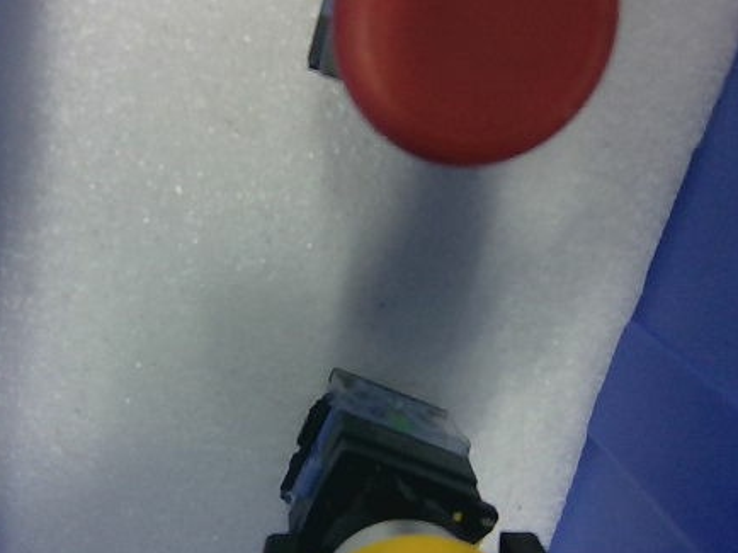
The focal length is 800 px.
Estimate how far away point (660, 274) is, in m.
0.21
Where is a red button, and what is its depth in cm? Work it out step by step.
Location: (475, 7)
Edges: (334, 27), (614, 27)
Span in the image = 614 − 334 = 280 px
Actual span ≈ 3.7 cm
Distance = focal length × actual span / span in the image = 800 × 3.7 / 280 = 10.6 cm
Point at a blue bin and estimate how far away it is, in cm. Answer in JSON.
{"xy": [720, 523], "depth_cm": 16.9}
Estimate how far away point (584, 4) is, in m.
0.10
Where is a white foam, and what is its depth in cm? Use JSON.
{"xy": [187, 233], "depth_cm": 20.7}
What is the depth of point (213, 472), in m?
0.23
